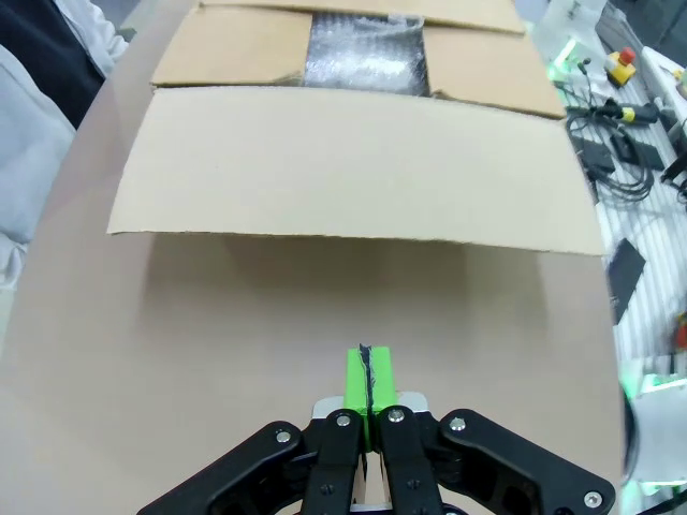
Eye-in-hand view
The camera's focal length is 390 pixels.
What's the straight distance from the spot at (x=102, y=444) over to the spot at (x=289, y=121)? (Unit: cm)

approx. 28.7 centimeters

camera to the spot at (x=102, y=444) distance pls
(Unit: cm)

approx. 24.5 centimeters

what depth is the spot at (x=78, y=490) at
(Unit: cm)

approx. 22.5 centimeters

What distance separates the spot at (x=627, y=16) from the camera? (Unit: cm)

approx. 225.7 centimeters

From this vantage point, how far off is the spot at (x=289, y=121)? (Unit: cm)

approx. 25.1 centimeters

What's the camera depth reading for the spot at (x=484, y=409)? (Unit: cm)

approx. 29.5 centimeters

How much distance separates the camera from the spot at (x=107, y=191)? (Unit: cm)

approx. 32.3 centimeters

Depth of the spot at (x=107, y=149) from the viewer? (Unit: cm)

approx. 34.0 centimeters

